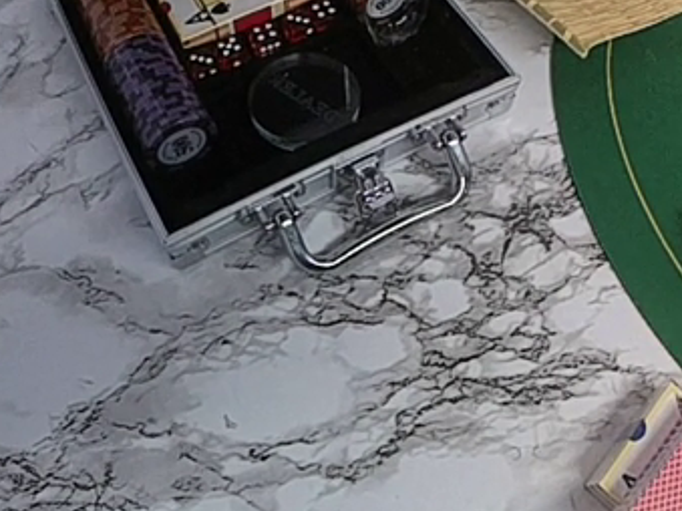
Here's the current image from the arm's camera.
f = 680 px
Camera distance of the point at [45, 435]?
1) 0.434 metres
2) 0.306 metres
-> 2
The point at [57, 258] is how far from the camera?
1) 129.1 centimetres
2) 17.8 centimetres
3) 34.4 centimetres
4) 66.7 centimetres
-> 3
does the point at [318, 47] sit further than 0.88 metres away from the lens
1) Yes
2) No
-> 2
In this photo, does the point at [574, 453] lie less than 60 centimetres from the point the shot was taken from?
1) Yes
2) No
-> 1
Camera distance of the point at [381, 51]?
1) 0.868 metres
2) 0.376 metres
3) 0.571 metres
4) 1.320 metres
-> 2
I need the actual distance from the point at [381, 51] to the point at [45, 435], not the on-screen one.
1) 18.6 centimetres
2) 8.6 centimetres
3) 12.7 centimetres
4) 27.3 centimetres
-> 4
